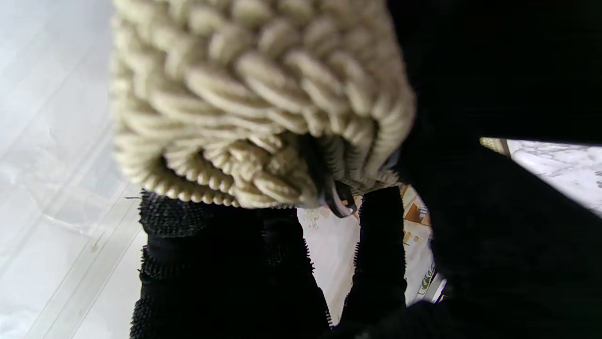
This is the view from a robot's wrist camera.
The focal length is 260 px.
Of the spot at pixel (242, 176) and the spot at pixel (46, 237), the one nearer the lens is the spot at pixel (242, 176).
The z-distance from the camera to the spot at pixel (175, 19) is 46 mm.
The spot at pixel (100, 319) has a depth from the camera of 364 mm.
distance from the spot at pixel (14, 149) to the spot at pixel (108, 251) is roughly 165 mm
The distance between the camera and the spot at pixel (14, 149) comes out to 286 mm.
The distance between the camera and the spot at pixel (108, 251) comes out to 358 mm.
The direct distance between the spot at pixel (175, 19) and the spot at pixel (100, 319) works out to 473 mm.
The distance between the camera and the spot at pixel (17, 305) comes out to 305 mm.
